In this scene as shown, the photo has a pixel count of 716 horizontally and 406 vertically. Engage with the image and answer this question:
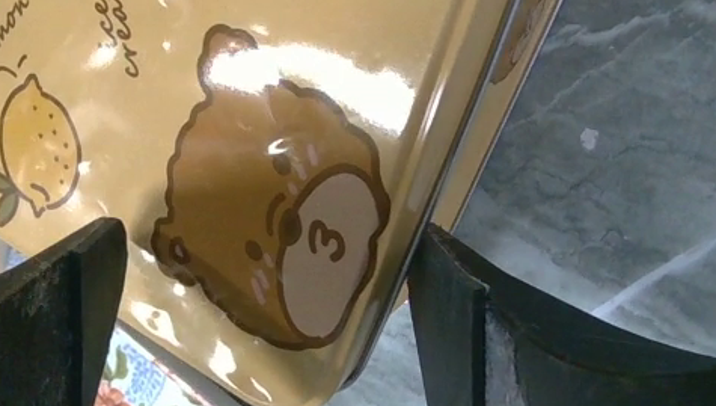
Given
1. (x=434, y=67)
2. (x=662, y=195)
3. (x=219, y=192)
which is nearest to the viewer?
(x=434, y=67)

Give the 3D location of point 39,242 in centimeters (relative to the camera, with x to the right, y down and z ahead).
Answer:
(-8.3, 1.0, 16.3)

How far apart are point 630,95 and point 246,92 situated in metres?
0.09

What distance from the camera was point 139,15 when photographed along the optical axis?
0.13m

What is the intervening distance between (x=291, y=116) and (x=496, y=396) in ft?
0.20

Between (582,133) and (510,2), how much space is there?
0.06 metres

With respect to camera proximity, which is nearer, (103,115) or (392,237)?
(392,237)

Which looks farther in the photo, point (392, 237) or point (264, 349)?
point (264, 349)

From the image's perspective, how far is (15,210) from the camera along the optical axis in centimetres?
16.4

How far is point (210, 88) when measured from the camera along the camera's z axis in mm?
129

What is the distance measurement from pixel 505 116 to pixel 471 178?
0.057 feet

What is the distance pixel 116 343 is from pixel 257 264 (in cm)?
14.0

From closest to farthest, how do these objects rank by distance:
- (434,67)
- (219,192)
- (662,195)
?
(434,67) < (219,192) < (662,195)

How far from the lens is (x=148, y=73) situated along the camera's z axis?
0.14 metres

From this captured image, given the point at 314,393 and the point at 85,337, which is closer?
the point at 85,337

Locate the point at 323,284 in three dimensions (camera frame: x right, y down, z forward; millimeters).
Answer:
(-7, 16, 131)

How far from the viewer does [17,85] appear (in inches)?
6.01

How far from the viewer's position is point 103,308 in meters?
0.13

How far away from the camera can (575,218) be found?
0.545 feet

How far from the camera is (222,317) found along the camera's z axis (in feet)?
0.48

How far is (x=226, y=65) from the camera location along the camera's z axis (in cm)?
12.6

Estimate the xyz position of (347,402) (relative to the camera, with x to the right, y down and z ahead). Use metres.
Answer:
(-0.004, 0.062, 0.210)
